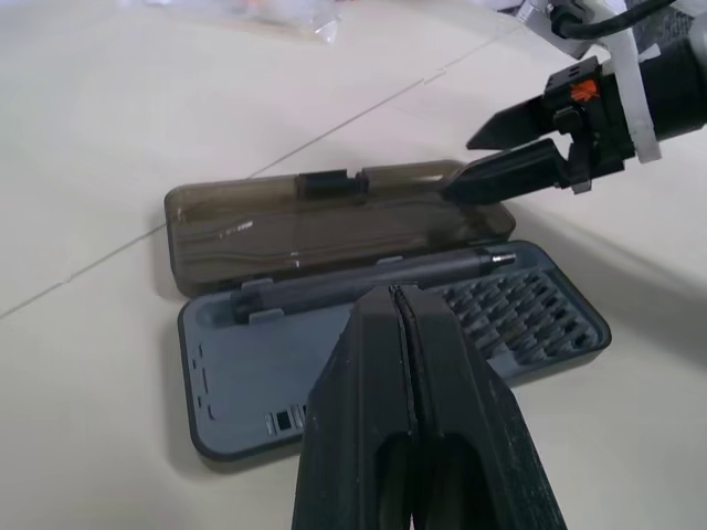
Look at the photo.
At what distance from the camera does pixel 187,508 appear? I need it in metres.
That's 0.152m.

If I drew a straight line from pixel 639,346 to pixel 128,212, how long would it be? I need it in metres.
approx 0.296m

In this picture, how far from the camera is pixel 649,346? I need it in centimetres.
Somewhere near 23.4cm.

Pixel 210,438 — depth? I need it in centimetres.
Its depth is about 15.9cm.

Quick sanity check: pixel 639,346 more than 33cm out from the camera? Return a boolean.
false

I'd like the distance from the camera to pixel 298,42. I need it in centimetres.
Roughly 46.6cm.

